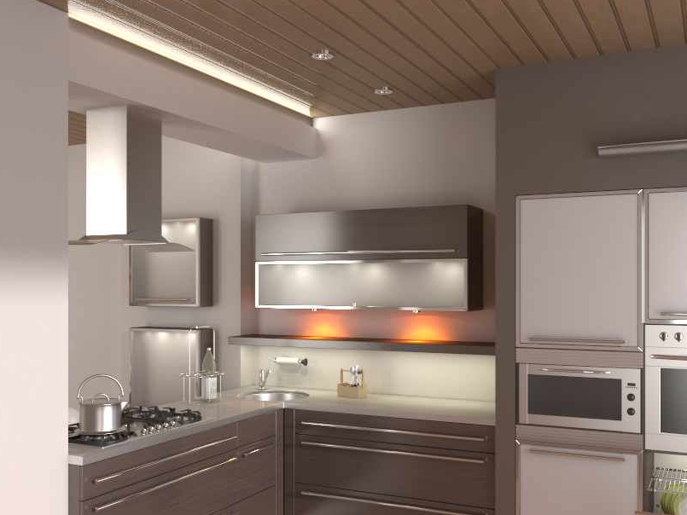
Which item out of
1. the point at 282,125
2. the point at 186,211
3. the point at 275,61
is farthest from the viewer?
the point at 186,211

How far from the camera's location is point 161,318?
5.36 meters

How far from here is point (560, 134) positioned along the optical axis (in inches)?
148

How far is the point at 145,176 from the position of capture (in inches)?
142

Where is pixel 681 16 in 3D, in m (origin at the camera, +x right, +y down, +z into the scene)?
(1.39, -0.99, 3.16)

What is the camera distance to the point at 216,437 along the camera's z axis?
3820 mm

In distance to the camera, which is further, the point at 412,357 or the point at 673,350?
the point at 412,357

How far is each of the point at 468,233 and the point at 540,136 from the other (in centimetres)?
71

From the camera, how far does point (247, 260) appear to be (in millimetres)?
5162

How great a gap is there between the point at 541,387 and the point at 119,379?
3338 mm

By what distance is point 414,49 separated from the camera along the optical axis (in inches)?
141

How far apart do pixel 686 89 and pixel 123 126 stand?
8.50 feet

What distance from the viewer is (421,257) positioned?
14.3 feet

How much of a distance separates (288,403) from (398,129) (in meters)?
1.83

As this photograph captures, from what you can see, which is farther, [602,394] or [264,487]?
[264,487]

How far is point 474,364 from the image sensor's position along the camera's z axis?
14.8 ft

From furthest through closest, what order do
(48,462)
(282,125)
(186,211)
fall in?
(186,211)
(282,125)
(48,462)

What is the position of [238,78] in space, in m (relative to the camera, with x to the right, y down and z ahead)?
(-0.56, -0.95, 4.08)

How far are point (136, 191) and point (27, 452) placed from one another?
1287 mm

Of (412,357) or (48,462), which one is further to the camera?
(412,357)

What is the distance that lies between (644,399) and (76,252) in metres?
4.31

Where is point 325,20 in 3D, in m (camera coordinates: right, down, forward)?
(-0.08, -0.99, 3.19)

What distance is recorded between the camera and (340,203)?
16.2ft
